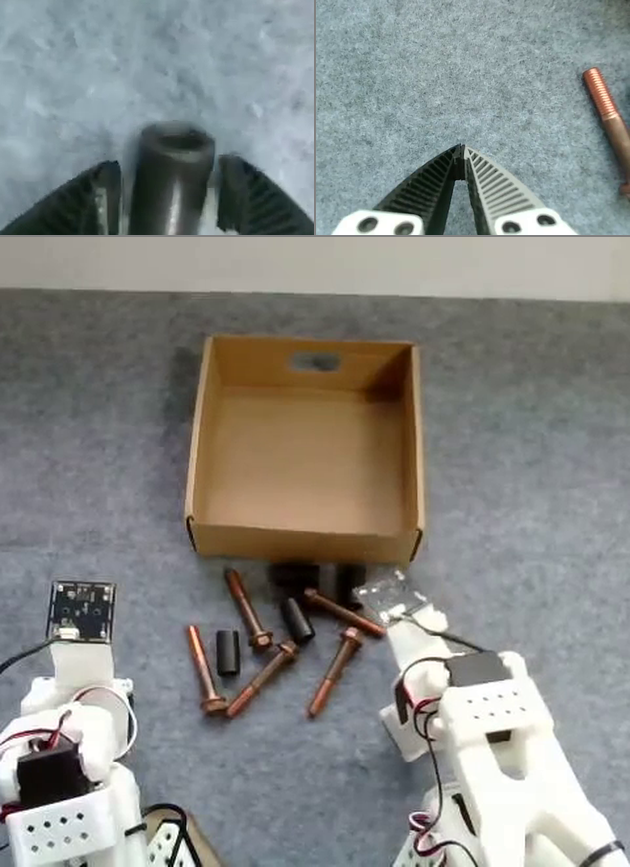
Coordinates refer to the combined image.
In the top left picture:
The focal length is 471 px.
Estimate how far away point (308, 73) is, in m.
0.106
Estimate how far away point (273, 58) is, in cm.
10.5
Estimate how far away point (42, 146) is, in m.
0.115
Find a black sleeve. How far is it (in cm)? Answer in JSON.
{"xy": [170, 198], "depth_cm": 10.7}
